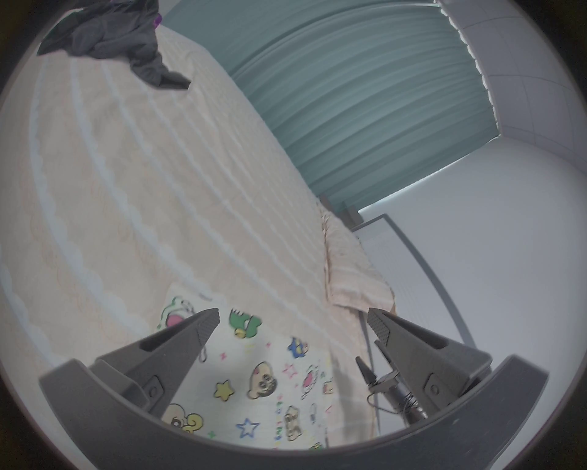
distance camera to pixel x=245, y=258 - 25.9 cm
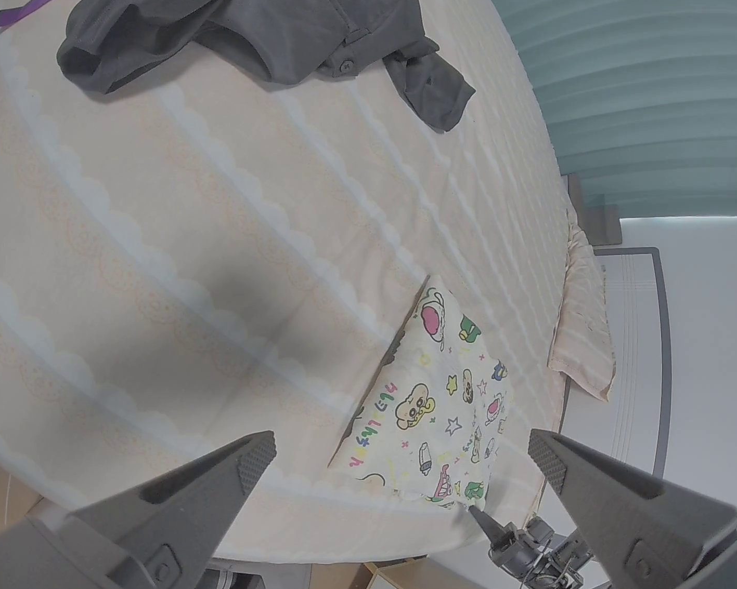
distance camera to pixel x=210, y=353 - 15.7 cm
